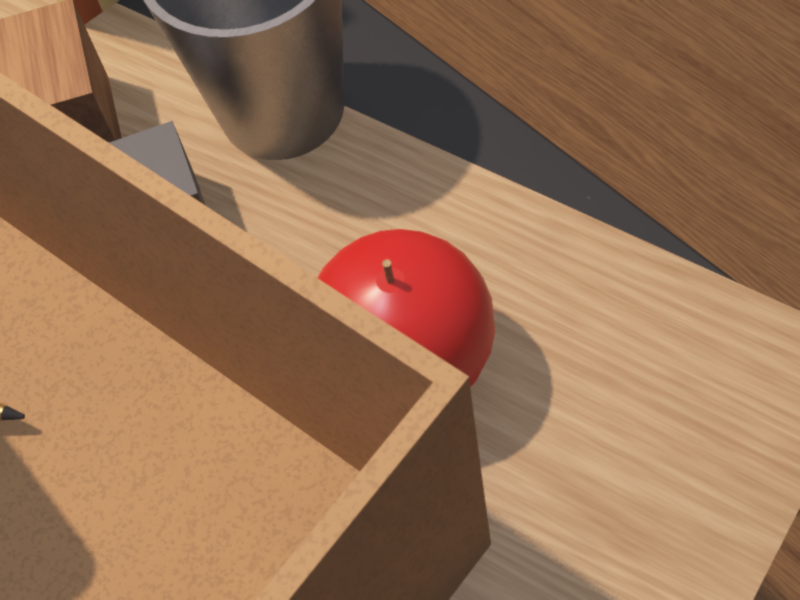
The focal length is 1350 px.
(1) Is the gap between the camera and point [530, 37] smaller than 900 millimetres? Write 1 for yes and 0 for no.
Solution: 0
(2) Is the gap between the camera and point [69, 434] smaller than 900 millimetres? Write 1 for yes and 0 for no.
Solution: 1
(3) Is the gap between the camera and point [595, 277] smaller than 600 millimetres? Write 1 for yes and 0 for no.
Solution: 1
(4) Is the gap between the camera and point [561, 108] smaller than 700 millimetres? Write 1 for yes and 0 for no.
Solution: 0
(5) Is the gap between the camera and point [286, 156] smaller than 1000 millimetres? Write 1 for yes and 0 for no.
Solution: 1
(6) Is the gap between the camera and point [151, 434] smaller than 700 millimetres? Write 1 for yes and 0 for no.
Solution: 1
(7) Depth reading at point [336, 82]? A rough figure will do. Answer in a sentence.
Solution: The picture puts point [336, 82] at a depth of 479 millimetres.
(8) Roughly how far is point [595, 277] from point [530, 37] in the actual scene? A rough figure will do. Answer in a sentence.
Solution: From point [595, 277] to point [530, 37] it is 1010 millimetres.
